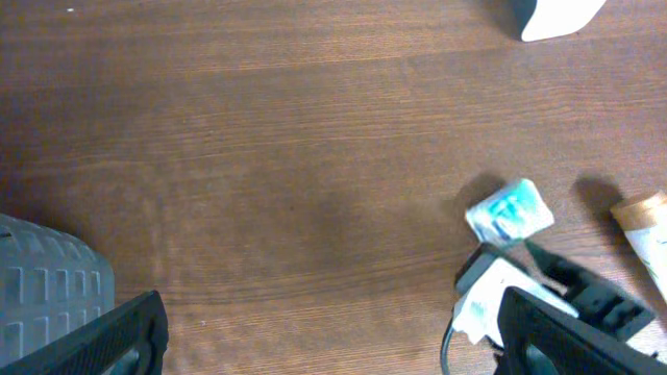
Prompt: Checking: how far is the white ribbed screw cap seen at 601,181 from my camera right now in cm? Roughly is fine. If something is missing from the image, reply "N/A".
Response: N/A

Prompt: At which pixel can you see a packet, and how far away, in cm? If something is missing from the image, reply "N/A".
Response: 509,211, 35 centimeters

